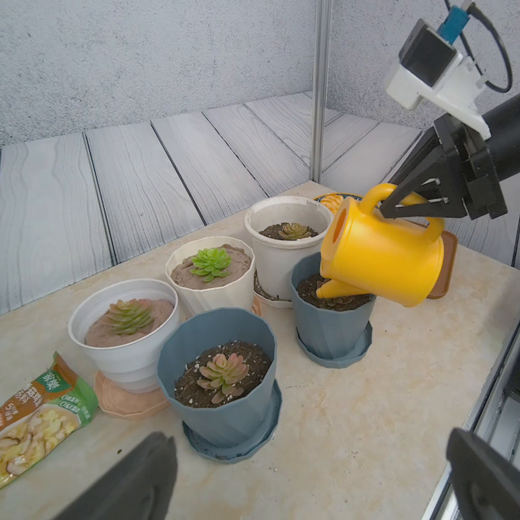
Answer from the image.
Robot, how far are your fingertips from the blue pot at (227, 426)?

26.8 centimetres.

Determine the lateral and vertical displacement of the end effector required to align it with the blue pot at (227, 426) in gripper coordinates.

Left: 8.4 centimetres, down: 20.0 centimetres.

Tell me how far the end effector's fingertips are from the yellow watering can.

24.9 centimetres.

